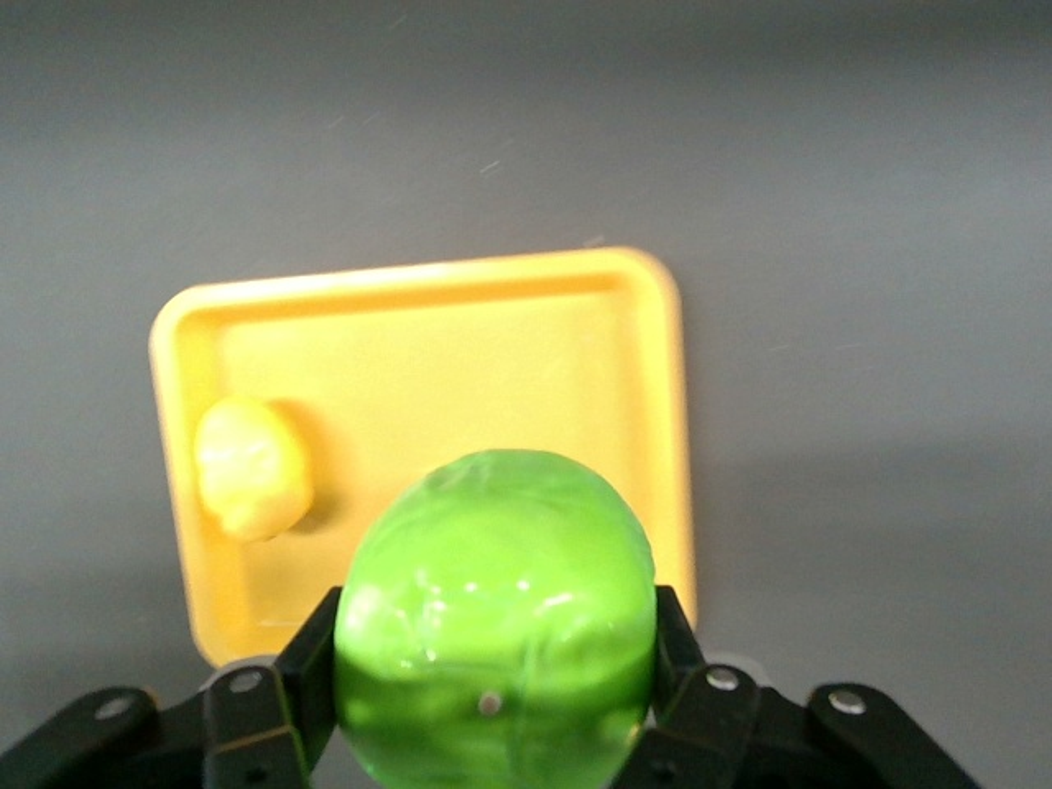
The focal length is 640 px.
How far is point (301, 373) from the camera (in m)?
0.416
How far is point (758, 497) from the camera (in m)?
0.408
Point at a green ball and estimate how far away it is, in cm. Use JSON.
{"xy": [498, 620], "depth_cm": 12.3}
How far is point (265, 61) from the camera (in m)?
0.399
